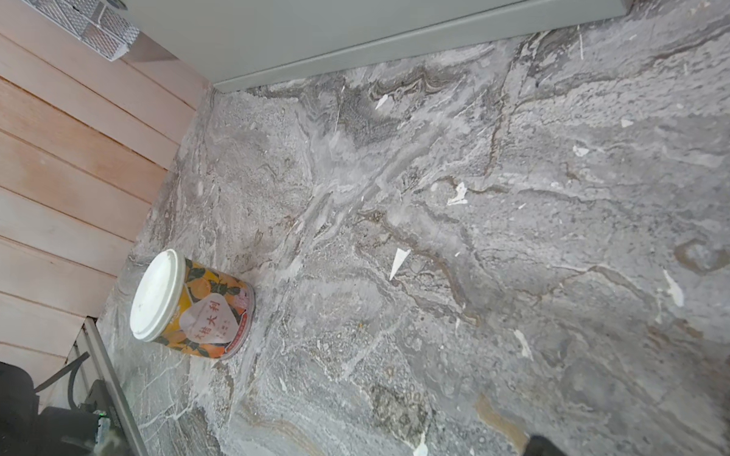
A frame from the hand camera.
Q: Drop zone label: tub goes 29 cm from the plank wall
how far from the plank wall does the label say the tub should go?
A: 29 cm
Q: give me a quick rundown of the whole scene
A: A patterned tub with a pale lid sits on a grey marble-look surface with small white scraps scattered over it. Pale wood planks run along the left side and a grey-green panel is at the top. Some dark equipment is visible in the lower left corner.
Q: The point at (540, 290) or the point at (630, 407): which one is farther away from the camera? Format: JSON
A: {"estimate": "point at (540, 290)"}
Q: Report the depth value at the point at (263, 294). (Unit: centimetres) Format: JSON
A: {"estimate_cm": 32.5}
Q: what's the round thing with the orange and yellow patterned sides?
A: a lidded tub or canister
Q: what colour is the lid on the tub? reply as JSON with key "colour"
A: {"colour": "white"}
